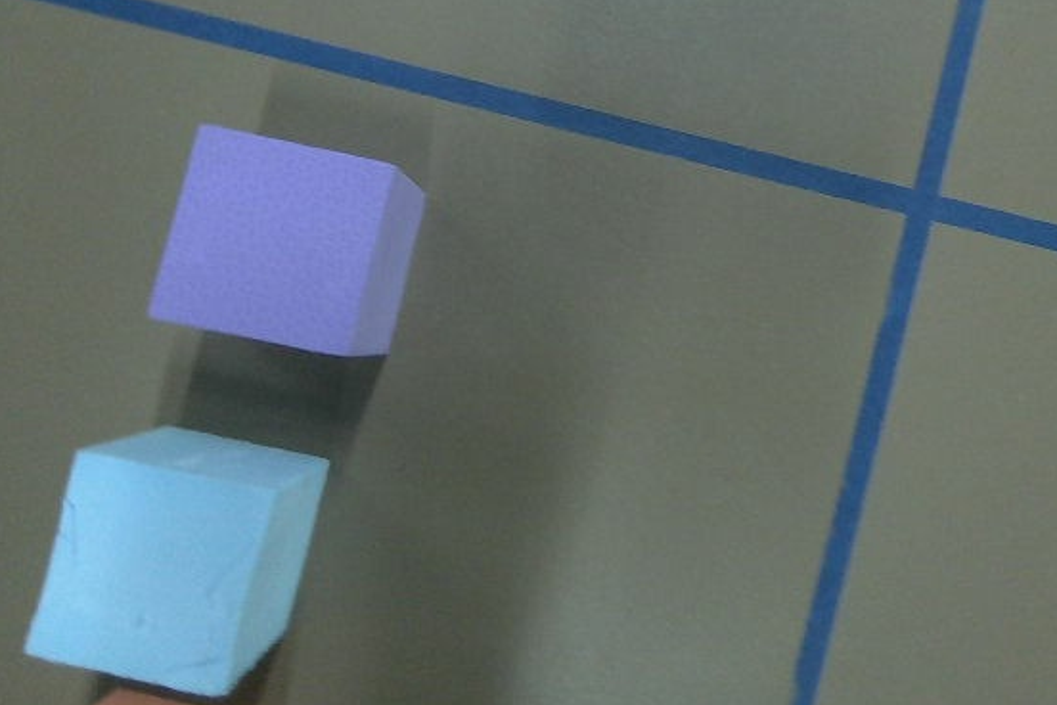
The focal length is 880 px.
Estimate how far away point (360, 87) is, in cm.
33.0
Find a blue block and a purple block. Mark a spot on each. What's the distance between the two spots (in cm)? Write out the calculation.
Blue block: pixel (177, 556), depth ≈ 26.0 cm
Purple block: pixel (288, 240), depth ≈ 26.5 cm
Gap in the image plane ≈ 9.8 cm
Depth gap = 26.5 - 26.0 = 0.5 cm
Distance = sqrt(gap in the image plane^2 + depth gap^2) = sqrt(9.8^2 + 0.5^2) = 9.8 cm
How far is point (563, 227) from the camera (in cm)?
32.9
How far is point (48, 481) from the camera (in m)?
0.32
